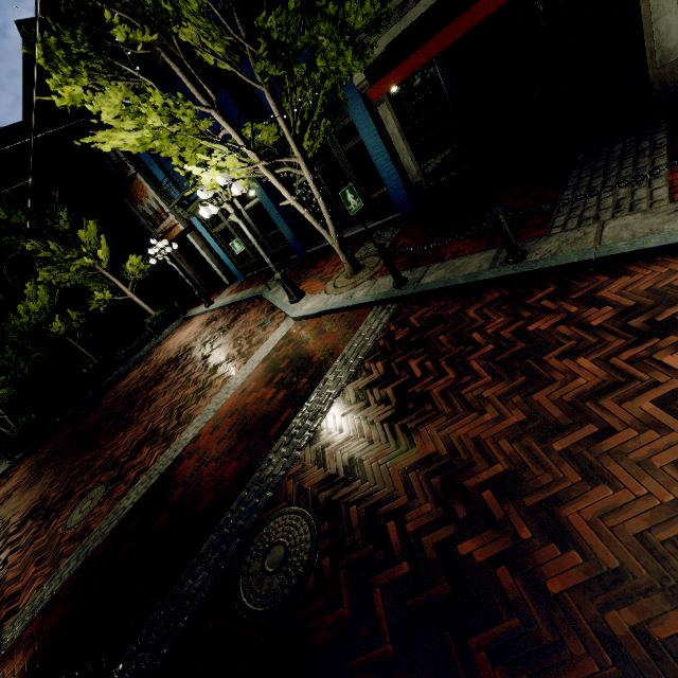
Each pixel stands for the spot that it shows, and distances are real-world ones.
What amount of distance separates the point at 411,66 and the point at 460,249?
3.43 meters

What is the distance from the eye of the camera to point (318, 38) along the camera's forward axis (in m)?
4.39

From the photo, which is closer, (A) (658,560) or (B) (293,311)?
(A) (658,560)

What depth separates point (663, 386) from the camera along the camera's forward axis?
263 cm

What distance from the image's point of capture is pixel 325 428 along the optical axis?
4516 millimetres

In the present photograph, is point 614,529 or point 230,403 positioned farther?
point 230,403

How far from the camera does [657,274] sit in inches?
136

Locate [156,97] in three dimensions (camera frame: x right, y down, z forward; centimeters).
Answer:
(-317, -418, 588)

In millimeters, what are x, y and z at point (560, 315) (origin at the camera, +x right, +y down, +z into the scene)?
(2464, -265, 3764)

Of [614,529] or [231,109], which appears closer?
[614,529]

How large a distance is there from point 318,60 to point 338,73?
1.04 feet

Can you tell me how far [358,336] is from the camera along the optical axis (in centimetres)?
596

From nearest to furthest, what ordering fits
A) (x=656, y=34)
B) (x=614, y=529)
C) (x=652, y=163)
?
(x=614, y=529) < (x=652, y=163) < (x=656, y=34)

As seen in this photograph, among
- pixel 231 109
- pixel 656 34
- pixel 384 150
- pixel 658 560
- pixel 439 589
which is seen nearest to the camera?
pixel 658 560

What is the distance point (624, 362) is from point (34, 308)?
18.9 meters

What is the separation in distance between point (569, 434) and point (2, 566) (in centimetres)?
1029

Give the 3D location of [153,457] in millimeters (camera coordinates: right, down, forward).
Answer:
(-3762, 2390, 6859)

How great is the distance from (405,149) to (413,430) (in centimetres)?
801

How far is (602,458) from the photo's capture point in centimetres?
249

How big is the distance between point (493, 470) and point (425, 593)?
3.52 ft

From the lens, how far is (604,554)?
2082mm

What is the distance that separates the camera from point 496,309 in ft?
14.6

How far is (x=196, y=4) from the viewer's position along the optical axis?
494 cm
